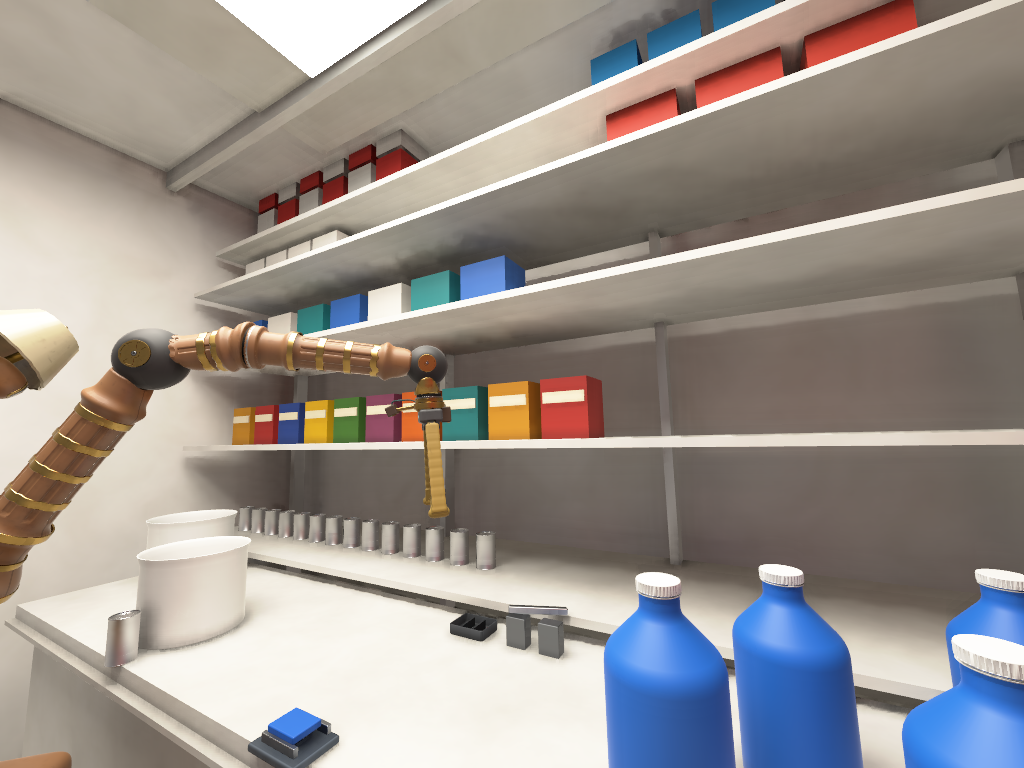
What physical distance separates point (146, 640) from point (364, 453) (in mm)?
1615

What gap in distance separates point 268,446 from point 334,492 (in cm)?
102.5

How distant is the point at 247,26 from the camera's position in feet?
5.257

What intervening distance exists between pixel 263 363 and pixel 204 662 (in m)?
0.874

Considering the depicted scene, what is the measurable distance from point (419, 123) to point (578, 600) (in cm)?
228.9

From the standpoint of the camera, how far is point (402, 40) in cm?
159.3

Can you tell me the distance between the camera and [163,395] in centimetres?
238.3

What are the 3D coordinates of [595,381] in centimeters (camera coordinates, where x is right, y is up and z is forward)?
(31.1, 0.9, 155.6)

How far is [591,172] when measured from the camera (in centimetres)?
138.6

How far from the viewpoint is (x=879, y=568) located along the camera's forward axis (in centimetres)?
147.7

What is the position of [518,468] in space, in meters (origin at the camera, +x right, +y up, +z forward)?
(0.034, -0.448, 2.213)

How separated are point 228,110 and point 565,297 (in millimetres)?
1977

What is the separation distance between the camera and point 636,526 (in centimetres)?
189.2

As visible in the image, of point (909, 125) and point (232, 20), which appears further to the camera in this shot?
point (232, 20)

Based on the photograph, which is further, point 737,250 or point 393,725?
point 737,250

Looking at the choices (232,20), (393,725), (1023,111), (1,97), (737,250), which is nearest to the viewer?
(393,725)

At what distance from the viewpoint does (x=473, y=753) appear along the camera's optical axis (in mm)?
777

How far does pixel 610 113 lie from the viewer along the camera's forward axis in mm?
1520

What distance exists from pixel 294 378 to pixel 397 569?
185.0 cm

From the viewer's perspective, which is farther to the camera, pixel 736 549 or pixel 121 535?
pixel 121 535

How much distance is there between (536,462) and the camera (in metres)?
2.166

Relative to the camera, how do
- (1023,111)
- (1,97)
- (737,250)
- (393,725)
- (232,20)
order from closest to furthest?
(393,725)
(737,250)
(1023,111)
(232,20)
(1,97)

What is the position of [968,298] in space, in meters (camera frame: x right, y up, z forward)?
(1.565, 0.293, 1.432)
